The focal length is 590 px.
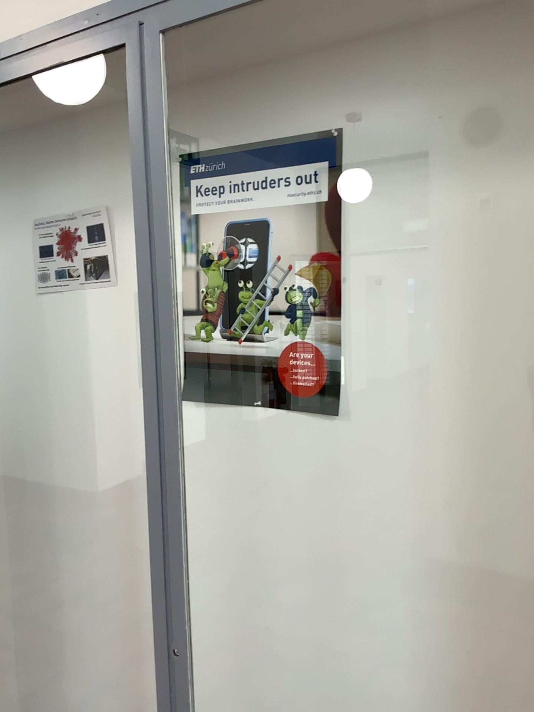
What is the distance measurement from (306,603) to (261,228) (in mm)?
858

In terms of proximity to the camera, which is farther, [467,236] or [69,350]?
[69,350]

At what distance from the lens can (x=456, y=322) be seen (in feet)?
3.71

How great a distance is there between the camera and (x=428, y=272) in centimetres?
115

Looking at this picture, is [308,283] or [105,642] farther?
[105,642]

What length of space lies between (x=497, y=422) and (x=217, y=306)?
67 cm

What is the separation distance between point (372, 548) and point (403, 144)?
2.72 ft

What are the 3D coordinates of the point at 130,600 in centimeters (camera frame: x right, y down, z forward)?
(-37, 70, 164)

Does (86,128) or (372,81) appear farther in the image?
(86,128)

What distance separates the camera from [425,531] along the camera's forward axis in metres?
1.20

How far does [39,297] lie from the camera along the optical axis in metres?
1.73

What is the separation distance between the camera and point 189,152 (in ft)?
4.64

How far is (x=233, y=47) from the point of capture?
1.18m

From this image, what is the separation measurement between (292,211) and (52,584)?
52.3 inches

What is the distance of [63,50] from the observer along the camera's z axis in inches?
41.5

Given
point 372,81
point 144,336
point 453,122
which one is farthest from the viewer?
point 372,81

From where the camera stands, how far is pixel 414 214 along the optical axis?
1.15 meters

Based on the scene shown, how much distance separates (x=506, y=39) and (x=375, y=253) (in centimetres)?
44

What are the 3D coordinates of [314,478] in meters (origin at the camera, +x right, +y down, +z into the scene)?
(0.11, 0.29, 1.31)

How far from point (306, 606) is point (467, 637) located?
0.36 meters

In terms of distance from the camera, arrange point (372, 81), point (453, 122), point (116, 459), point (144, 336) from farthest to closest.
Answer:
point (116, 459) → point (372, 81) → point (453, 122) → point (144, 336)

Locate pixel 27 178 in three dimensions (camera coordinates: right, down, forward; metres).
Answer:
(-0.68, -0.49, 1.70)

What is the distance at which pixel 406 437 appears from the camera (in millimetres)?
1201
